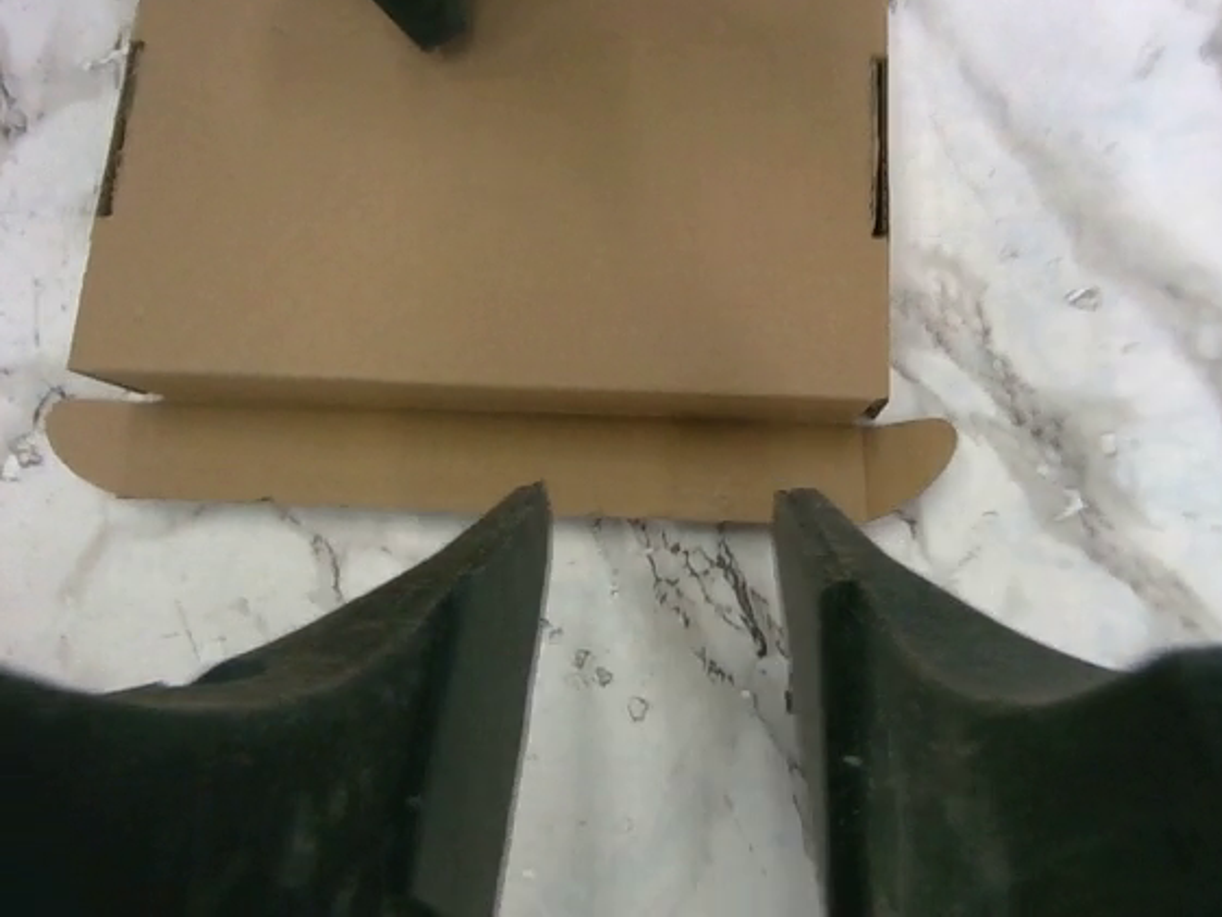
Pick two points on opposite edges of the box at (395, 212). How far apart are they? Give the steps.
Physical span ≈ 19.9 cm
Opposite edges: (100, 204), (886, 227)
Span in pixels = √((886 − 100)² + (227 − 204)²) = 786 px
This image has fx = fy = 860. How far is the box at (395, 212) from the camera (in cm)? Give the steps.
Depth = focal length × physical span ÷ span in pixels = 860 × 19.9 ÷ 786 = 21.8 cm
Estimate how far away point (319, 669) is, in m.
0.074
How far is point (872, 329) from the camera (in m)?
0.207
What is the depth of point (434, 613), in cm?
9.0
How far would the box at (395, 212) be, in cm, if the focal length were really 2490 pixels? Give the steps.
Depth = focal length × physical span ÷ span in pixels = 2490 × 19.9 ÷ 786 = 63.0 cm
